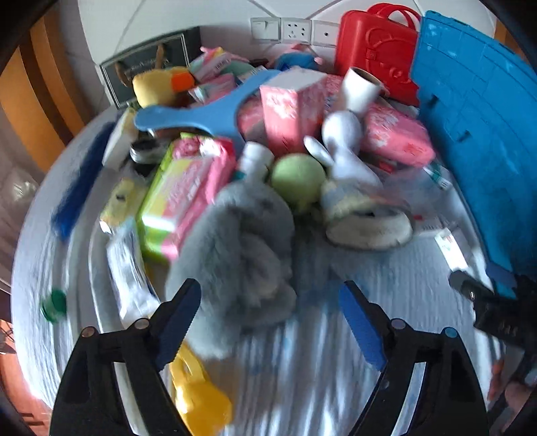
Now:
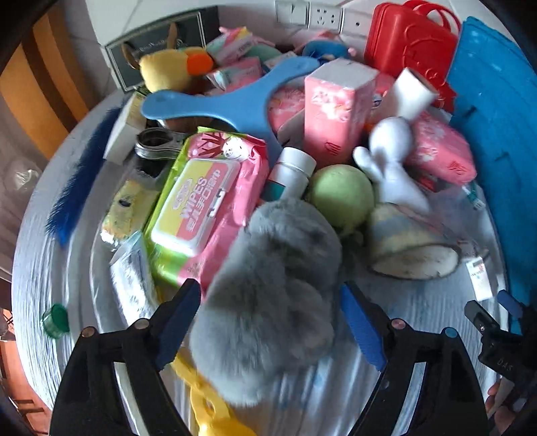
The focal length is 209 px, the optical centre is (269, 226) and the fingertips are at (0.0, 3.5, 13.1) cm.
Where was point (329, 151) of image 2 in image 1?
[285, 144]
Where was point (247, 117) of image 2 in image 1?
[220, 123]
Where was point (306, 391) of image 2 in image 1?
[275, 355]
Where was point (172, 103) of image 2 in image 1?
[160, 116]
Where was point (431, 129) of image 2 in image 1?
[383, 117]
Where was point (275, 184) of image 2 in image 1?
[238, 172]
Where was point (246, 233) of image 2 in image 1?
[212, 205]
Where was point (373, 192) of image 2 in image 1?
[325, 174]
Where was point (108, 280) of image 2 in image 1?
[105, 264]
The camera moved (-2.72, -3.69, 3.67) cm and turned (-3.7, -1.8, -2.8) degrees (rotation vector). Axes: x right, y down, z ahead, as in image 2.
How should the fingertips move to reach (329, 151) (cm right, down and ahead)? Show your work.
In image 1: (285, 144)
Lens distortion: too large to triangulate
Depth ≈ 19.3 cm
Right of the camera ≈ 6.1 cm
Down from the camera ≈ -7.6 cm
From the fingertips = (right, down, depth) - fingertips = (6.1, -7.6, 19.3) - (0.0, 3.5, 13.1) = (6.1, -11.1, 6.2) cm
Is that point where the fingertips would close? no
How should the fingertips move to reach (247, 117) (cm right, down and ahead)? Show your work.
In image 1: (220, 123)
Lens distortion: too large to triangulate
Depth ≈ 20.7 cm
Right of the camera ≈ -2.4 cm
Down from the camera ≈ -12.1 cm
From the fingertips = (right, down, depth) - fingertips = (-2.4, -12.1, 20.7) - (0.0, 3.5, 13.1) = (-2.4, -15.6, 7.6) cm
Is that point where the fingertips would close? no
